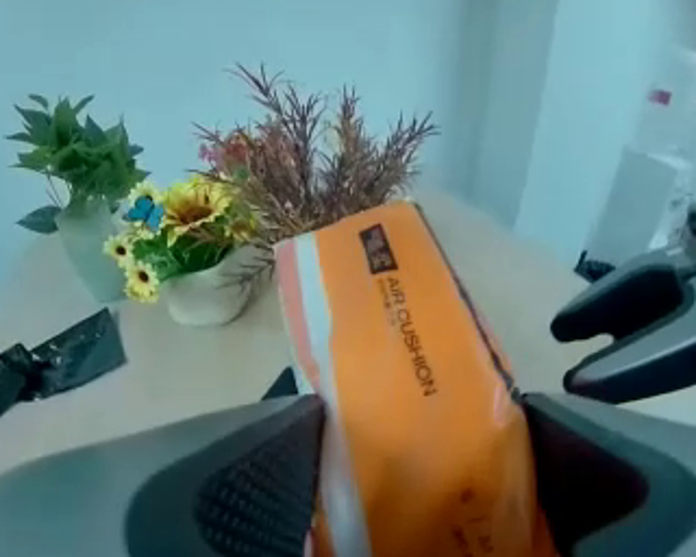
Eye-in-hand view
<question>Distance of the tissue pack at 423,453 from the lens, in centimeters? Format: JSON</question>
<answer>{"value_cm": 8.3}</answer>
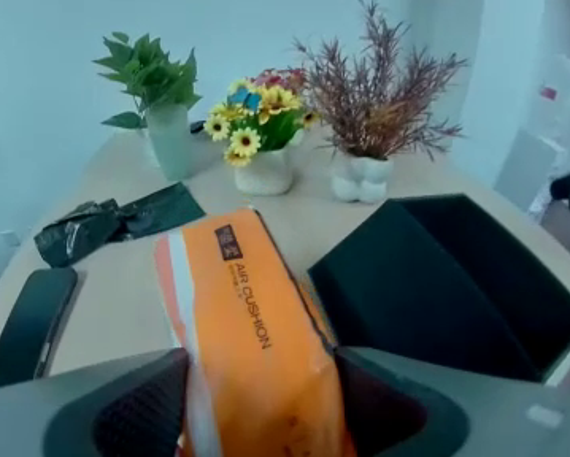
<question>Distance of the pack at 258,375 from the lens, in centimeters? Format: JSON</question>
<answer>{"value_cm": 7.6}</answer>
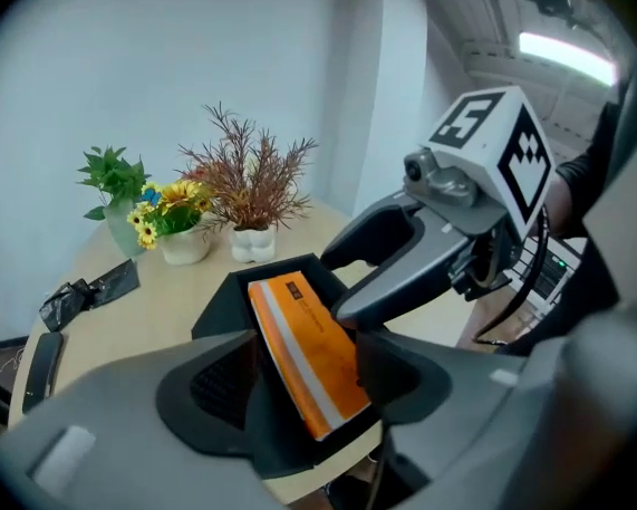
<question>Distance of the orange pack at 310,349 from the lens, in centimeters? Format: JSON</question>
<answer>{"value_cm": 13.0}</answer>
